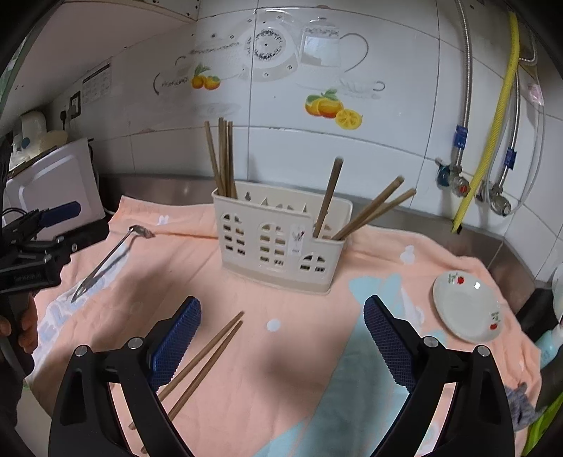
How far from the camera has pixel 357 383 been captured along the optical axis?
0.216 metres

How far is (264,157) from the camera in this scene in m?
0.387

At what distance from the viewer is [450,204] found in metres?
0.344

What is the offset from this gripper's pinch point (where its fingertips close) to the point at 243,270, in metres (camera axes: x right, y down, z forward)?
(-0.063, 0.015, 0.224)

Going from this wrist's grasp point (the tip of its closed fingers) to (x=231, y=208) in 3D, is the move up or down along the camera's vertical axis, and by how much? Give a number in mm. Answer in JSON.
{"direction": "up", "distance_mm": 78}

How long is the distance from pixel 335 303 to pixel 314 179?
225 millimetres

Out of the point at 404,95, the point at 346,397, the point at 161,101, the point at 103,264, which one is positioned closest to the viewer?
the point at 346,397

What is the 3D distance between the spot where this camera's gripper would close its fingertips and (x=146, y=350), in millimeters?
85

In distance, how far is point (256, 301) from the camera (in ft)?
1.051

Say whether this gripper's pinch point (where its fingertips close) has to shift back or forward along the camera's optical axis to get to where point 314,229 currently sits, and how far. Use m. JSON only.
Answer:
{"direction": "forward", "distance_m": 0.146}

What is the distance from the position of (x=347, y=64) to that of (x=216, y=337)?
1.517 ft

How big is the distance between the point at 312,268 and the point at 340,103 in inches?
10.85

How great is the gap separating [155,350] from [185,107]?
0.445 metres

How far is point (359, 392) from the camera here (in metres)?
0.206

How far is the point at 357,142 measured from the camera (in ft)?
1.097

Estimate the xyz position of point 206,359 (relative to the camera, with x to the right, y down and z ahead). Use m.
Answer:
(-0.095, 0.153, 0.234)

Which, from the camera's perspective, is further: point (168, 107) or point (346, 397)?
point (168, 107)

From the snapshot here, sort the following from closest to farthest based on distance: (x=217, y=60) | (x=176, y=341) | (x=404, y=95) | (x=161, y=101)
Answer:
(x=176, y=341), (x=404, y=95), (x=217, y=60), (x=161, y=101)

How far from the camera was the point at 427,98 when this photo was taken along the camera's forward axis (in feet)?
0.823

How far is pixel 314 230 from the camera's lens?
0.275 meters

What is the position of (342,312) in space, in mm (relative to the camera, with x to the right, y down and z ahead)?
(96, 113, 313)

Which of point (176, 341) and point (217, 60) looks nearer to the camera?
point (176, 341)

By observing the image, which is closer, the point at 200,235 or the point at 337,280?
the point at 337,280

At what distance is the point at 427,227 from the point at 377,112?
0.787 ft

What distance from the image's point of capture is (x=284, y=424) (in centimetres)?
17.4

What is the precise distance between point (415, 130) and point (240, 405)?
1.590 feet

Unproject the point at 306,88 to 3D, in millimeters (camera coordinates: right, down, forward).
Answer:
(43, -254, 298)
